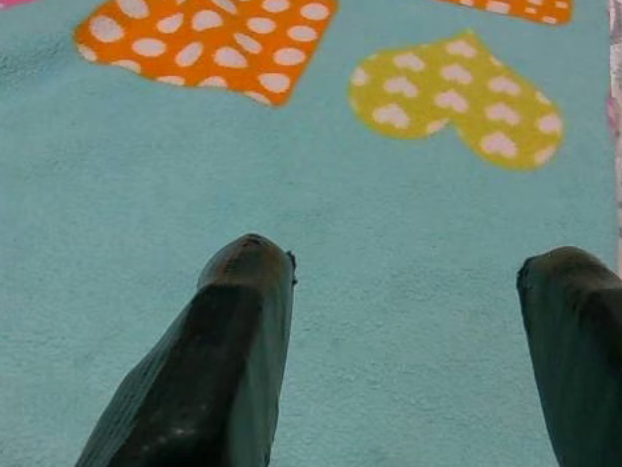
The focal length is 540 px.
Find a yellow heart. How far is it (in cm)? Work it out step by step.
Pixel: (457, 92)
Opposite edges: (357, 65), (561, 120)
Apparent size = sqrt((561 - 357)^2 + (120 - 65)^2) = 211 px
True size ≈ 13.0 cm
Distance = focal length * true size / apparent size = 540 * 13.0 / 211 = 33.3 cm
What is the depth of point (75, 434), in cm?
18.8
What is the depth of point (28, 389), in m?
0.195
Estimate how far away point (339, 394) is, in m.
0.206
